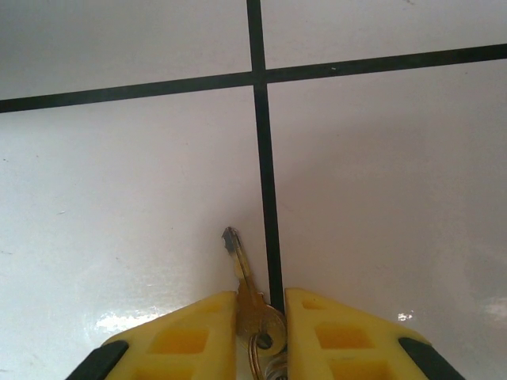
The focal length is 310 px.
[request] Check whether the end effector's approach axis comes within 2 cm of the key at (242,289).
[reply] yes
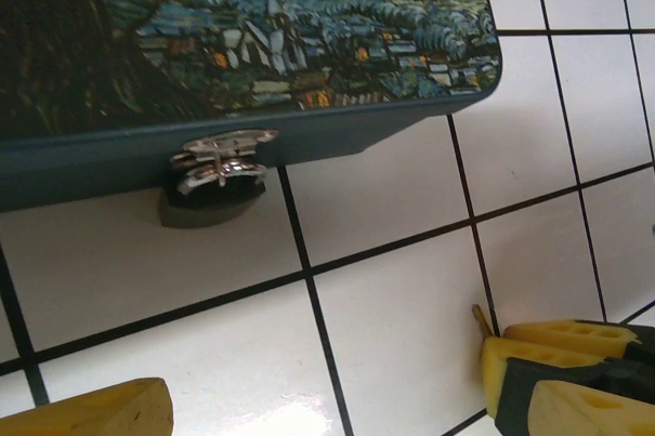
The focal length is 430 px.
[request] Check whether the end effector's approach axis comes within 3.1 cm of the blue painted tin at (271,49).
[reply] no
